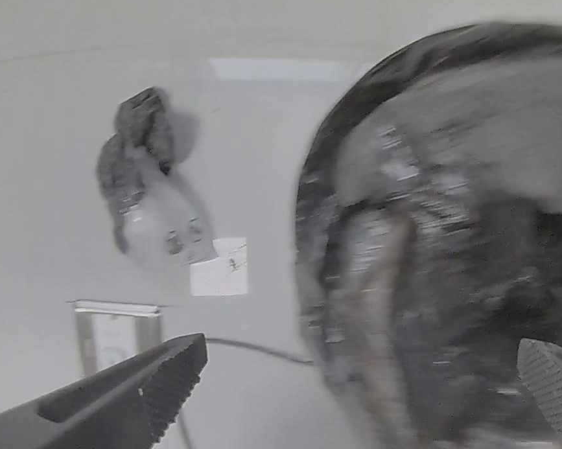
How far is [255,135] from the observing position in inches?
15.28

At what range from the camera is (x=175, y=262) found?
348 millimetres

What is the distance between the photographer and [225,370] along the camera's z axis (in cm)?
41.0

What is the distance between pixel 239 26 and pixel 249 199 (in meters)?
0.216

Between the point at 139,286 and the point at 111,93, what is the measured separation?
0.235 metres

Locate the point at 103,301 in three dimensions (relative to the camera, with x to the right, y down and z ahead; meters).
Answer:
(-0.223, 0.098, 0.407)

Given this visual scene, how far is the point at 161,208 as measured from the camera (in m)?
0.331

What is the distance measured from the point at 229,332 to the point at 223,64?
322 mm

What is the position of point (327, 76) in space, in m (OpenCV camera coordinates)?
(0.052, -0.180, 0.381)

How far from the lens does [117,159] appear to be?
0.317 meters

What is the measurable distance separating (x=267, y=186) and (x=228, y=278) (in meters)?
0.117

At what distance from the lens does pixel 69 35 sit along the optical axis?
0.382 metres

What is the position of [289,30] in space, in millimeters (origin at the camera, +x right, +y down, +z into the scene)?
(2, -240, 376)

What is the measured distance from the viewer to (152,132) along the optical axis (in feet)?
1.096

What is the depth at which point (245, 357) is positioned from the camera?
40.8 cm

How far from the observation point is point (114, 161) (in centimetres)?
31.6

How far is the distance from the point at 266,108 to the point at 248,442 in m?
0.429

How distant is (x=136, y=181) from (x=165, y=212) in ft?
0.136
